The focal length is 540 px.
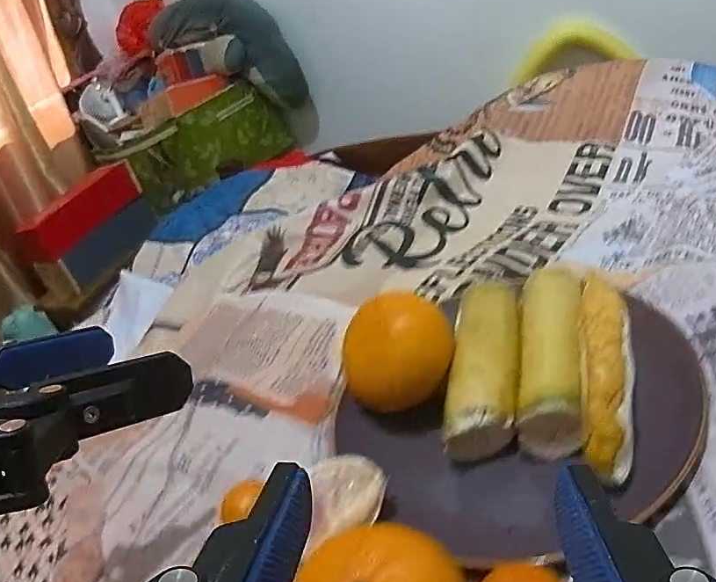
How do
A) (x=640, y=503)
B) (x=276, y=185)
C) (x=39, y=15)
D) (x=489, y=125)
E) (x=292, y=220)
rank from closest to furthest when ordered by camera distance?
(x=640, y=503), (x=292, y=220), (x=489, y=125), (x=276, y=185), (x=39, y=15)

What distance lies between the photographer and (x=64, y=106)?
1.672 metres

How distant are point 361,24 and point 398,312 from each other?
153.6 centimetres

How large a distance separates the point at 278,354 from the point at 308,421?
7.4cm

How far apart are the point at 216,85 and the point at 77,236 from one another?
798 millimetres

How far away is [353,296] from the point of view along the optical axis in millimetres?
403

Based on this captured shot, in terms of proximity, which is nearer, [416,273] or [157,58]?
[416,273]

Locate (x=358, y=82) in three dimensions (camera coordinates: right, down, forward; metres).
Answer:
(-0.011, -0.684, 1.696)

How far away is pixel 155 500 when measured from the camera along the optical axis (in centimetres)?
29.3

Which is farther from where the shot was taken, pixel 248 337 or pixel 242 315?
pixel 242 315

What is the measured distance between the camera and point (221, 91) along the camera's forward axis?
64.22 inches

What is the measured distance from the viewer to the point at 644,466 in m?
0.207

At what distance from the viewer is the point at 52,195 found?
63.77 inches

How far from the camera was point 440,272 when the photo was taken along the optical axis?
0.403m

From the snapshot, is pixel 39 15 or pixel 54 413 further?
pixel 39 15

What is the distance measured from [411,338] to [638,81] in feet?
1.710

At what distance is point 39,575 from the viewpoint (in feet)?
0.898

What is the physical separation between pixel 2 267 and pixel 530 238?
1.767m

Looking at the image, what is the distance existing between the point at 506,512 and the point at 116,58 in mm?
2137

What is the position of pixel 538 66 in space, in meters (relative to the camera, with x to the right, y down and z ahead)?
(0.484, -0.644, 1.381)

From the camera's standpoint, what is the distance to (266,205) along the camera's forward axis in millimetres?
1091

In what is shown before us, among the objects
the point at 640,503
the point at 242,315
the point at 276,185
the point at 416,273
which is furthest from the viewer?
the point at 276,185

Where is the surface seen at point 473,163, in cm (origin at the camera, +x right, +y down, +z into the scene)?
(12.1, -13.9, 56.5)
